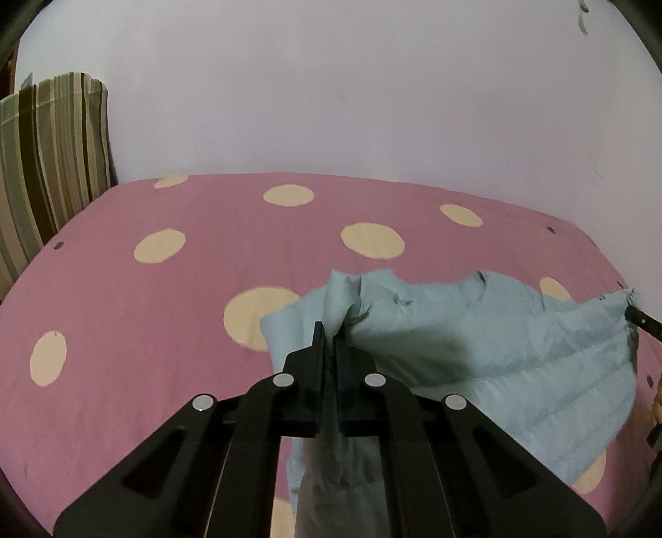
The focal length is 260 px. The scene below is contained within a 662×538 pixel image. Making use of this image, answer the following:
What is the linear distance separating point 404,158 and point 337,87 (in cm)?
26.5

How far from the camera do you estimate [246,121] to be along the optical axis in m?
0.582

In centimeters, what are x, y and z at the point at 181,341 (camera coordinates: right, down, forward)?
(-18.2, 8.8, 26.8)

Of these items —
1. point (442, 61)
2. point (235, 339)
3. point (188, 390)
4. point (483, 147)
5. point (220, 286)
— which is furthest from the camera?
point (483, 147)

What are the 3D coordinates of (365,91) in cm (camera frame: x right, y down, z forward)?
(8.8, -44.5, 53.6)

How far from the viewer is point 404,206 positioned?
56.8 cm

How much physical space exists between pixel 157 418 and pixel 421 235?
0.509 m

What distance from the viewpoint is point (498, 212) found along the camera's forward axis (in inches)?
24.45

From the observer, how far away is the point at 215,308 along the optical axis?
0.313 m

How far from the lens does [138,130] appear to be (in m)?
0.556

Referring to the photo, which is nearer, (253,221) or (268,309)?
(268,309)

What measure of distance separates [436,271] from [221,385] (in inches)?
13.95

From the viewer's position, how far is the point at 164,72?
454 millimetres

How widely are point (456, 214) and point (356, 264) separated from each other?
337mm

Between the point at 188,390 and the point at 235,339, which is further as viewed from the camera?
the point at 235,339

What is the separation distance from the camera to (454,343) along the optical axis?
0.258 meters

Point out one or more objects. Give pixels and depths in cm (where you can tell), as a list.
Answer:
- white wall (330, 101): 55.6 cm
- striped cushion (46, 163)
- pale blue quilted garment (497, 352): 25.5 cm

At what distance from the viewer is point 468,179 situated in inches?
26.38
